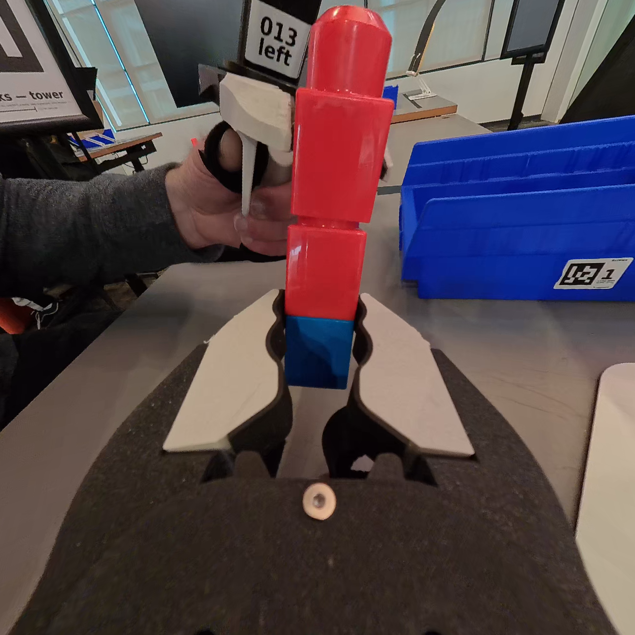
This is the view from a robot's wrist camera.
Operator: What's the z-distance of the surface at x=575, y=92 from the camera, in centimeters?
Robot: 345.2 cm.
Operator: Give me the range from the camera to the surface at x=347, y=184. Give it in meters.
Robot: 0.094 m.
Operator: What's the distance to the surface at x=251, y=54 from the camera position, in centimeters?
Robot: 18.2 cm.
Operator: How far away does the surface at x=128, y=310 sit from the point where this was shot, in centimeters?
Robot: 34.0 cm.
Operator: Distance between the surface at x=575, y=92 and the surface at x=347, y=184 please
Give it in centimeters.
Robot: 552.9 cm.
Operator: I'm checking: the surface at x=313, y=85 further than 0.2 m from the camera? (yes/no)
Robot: No.
